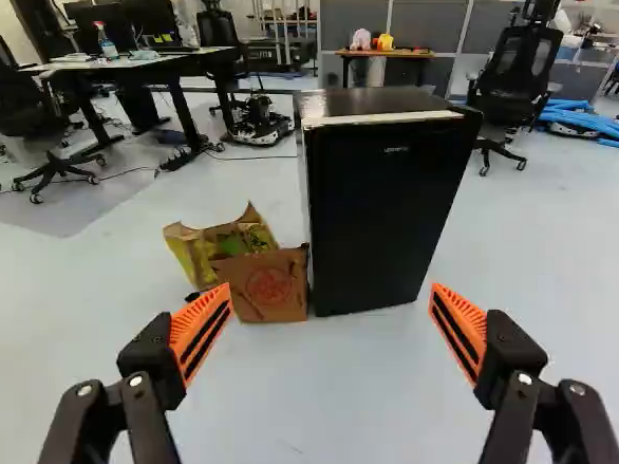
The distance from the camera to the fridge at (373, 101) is 28.8 inches.
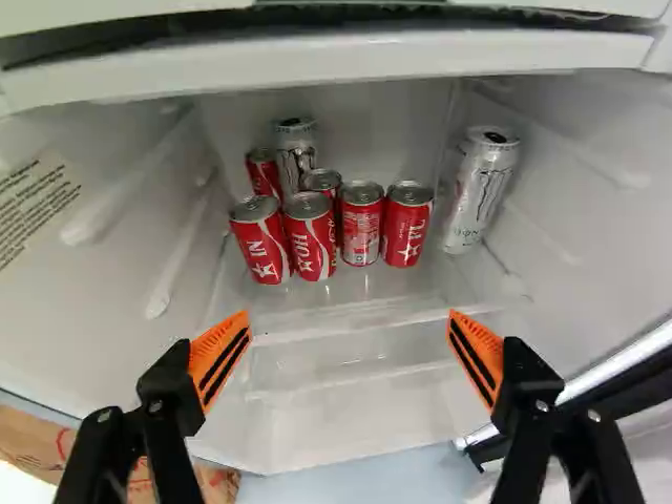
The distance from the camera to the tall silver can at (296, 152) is 12.8 inches.
